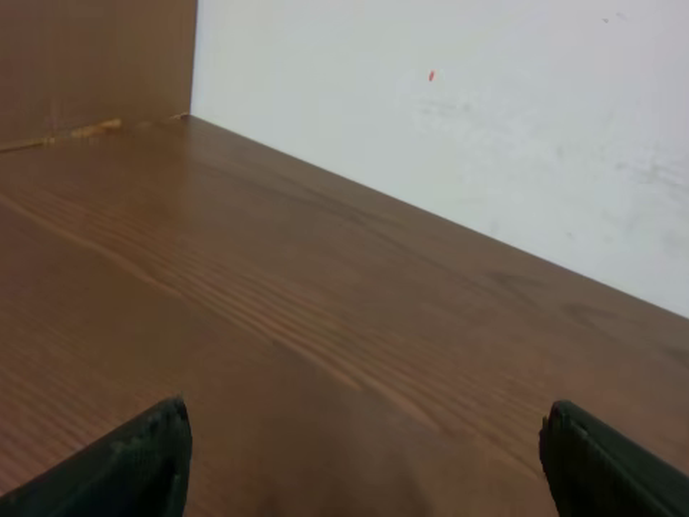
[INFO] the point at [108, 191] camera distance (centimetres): 49
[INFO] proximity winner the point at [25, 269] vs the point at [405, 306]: point at [25, 269]
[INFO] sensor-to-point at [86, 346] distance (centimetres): 31
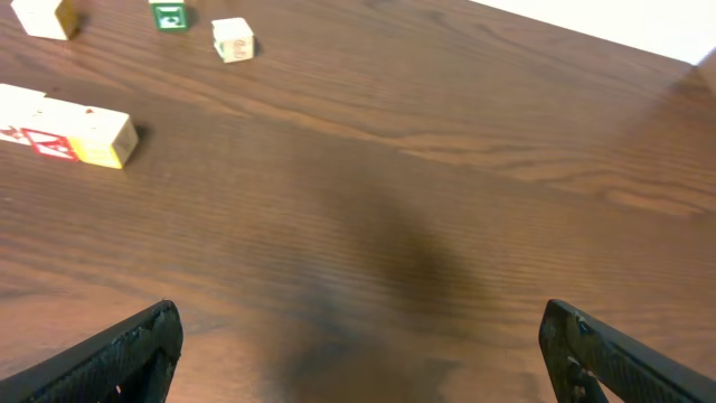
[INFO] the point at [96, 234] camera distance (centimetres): 24
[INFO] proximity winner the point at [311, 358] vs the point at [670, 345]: point at [311, 358]
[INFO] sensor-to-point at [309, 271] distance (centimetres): 26
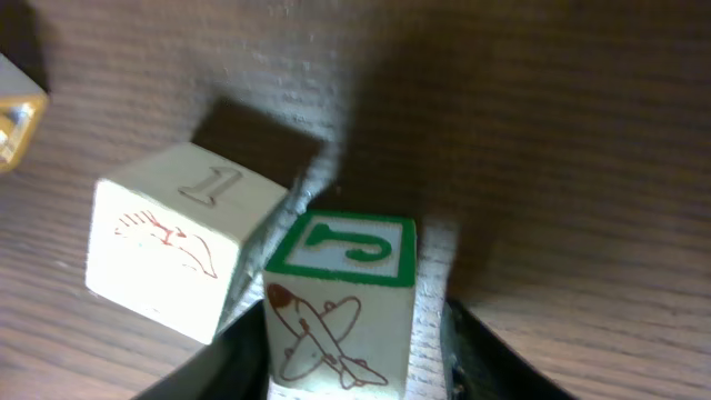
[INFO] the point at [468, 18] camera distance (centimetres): 7
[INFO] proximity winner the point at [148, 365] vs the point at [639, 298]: point at [639, 298]
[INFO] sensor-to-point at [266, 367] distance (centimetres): 8
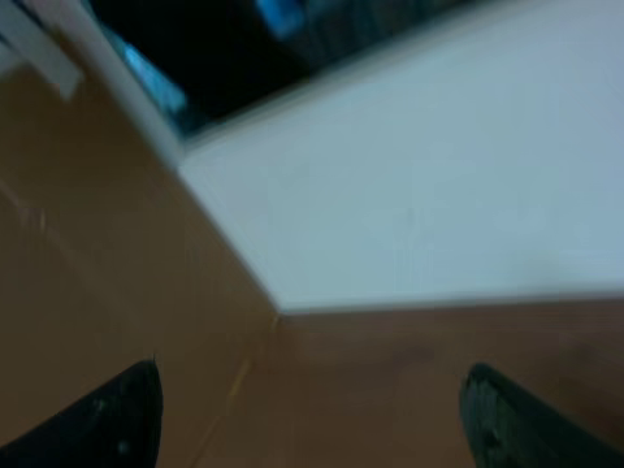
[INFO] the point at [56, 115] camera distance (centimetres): 55
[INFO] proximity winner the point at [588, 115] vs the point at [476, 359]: point at [588, 115]
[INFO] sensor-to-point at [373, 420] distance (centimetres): 56
